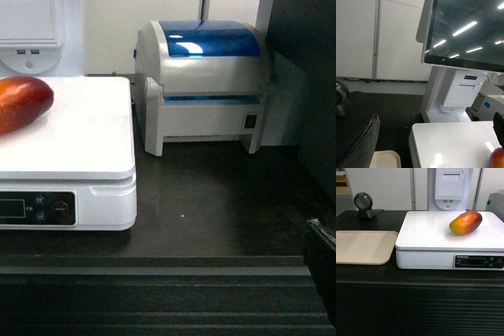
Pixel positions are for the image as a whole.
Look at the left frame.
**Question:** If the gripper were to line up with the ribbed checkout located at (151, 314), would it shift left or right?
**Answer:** Right

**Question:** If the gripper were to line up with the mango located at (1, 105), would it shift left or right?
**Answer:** Left

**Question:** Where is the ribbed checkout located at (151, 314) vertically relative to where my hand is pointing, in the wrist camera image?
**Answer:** Down: 0.294 m

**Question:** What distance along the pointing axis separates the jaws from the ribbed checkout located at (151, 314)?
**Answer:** 0.198 m

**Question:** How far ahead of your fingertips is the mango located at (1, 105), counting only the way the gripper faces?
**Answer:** 0.297 m

